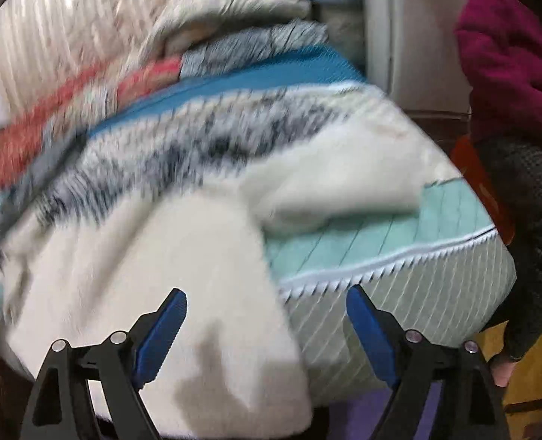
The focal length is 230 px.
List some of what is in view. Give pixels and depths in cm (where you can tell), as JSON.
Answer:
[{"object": "bed", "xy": [394, 237], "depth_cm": 19.4}, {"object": "person", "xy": [506, 86]}, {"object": "pale cabinet", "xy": [409, 35]}, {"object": "sweater", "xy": [173, 274], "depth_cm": 17.5}, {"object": "piled quilt", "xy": [225, 19]}]

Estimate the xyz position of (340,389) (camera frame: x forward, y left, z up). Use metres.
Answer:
(0.127, -0.051, -0.122)

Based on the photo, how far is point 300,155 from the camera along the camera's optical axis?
0.19 metres

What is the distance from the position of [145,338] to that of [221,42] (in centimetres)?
78.8

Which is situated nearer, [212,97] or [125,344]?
[125,344]

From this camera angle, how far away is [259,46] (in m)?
0.55

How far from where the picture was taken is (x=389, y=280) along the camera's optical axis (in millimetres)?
171

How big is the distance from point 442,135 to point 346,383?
2.845 ft

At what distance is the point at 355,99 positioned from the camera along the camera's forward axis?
371mm

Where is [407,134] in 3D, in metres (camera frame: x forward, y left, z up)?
(0.299, -0.216, 0.136)

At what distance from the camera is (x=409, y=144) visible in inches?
11.06

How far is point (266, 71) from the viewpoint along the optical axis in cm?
50.1

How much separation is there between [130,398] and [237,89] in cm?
53.2

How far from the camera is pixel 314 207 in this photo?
17.7 centimetres

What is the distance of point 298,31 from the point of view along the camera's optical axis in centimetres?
51.7

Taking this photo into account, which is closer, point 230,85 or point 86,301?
point 86,301

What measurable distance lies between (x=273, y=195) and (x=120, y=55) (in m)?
0.92

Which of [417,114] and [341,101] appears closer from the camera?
[341,101]
